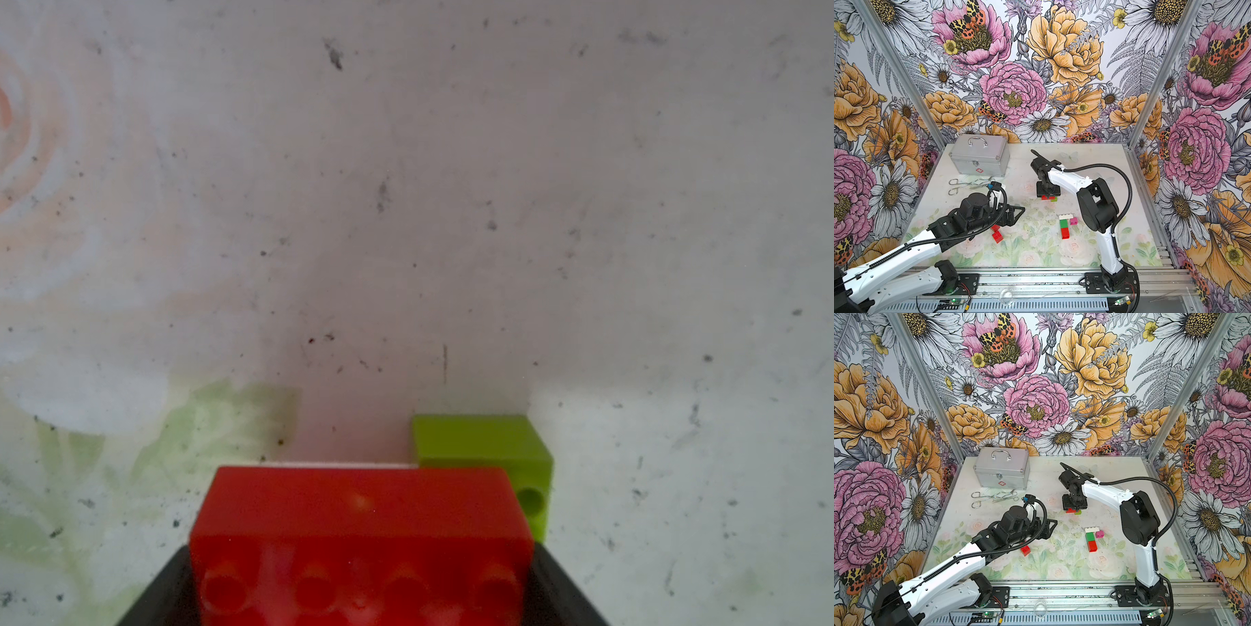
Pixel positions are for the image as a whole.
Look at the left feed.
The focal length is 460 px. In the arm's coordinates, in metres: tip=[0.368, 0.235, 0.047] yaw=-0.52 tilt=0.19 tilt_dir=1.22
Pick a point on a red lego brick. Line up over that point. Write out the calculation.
Red lego brick: pixel (361, 534)
Spot straight below the gripper: (365, 564)
Error right in the picture ≈ 0.000 m
Error up in the picture ≈ 0.015 m
Picture right, in the arm's axes = (cos(yaw), sin(yaw)) = (cos(-0.52), sin(-0.52)) = (0.868, -0.497)
Picture up, in the arm's axes = (-sin(yaw), cos(yaw)) = (0.497, 0.868)
Move = error right * picture right + error up * picture up = 0.000 * (0.868, -0.497) + 0.015 * (0.497, 0.868) = (0.007, 0.013) m
Target = tip + move = (0.368, 0.235) + (0.007, 0.013) = (0.375, 0.248) m
Length of the move = sqrt(0.007^2 + 0.013^2) = 0.015 m
Lined up to begin with (within 0.02 m)? 0.015 < 0.02, so yes
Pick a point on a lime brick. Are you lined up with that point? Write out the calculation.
Lime brick: pixel (480, 448)
Spot straight below the gripper: (365, 564)
Error right in the picture ≈ 0.028 m
Error up in the picture ≈ 0.012 m
Picture right, in the arm's axes = (cos(yaw), sin(yaw)) = (cos(-0.52), sin(-0.52)) = (0.868, -0.497)
Picture up, in the arm's axes = (-sin(yaw), cos(yaw)) = (0.497, 0.868)
Move = error right * picture right + error up * picture up = 0.028 * (0.868, -0.497) + 0.012 * (0.497, 0.868) = (0.030, -0.003) m
Target = tip + move = (0.368, 0.235) + (0.030, -0.003) = (0.398, 0.232) m
Length of the move = sqrt(0.030^2 + (-0.003)^2) = 0.030 m
Lined up (within 0.02 m)? 0.030 >= 0.02, so no
